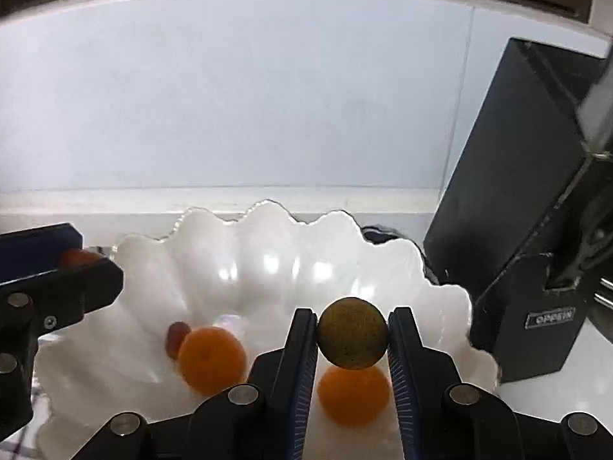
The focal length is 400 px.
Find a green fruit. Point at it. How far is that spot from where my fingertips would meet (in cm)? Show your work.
Where the fingertips would meet: at (355, 321), depth ≈ 12.9 cm
Green fruit: at (351, 325), depth ≈ 11.3 cm
Ahead = object depth - fingertip depth = 11.3 - 12.9 = -1.6 cm
Right of the fingertips ≈ -0.1 cm
Down from the fingertips ≈ -0.4 cm
Straight-line distance = √(ahead² + right² + down²) = √((-1.6)² + (-0.1)² + (-0.4)²) = 1.7 cm
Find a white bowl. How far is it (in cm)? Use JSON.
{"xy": [241, 276], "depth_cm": 31.5}
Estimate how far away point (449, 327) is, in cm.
25.0
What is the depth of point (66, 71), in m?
0.275
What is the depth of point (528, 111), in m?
0.200
